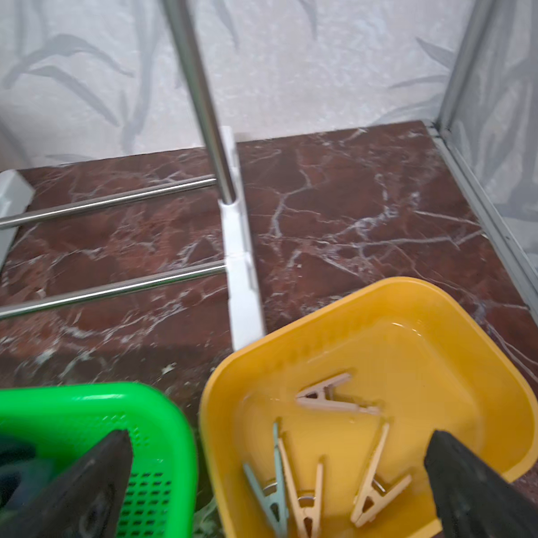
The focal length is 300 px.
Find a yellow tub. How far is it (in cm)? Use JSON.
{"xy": [392, 298], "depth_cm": 30.5}
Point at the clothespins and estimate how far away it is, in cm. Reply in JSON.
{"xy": [324, 403], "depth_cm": 28.5}
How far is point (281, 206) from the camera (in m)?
0.46
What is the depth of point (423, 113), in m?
0.57
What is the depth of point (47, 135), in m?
0.56
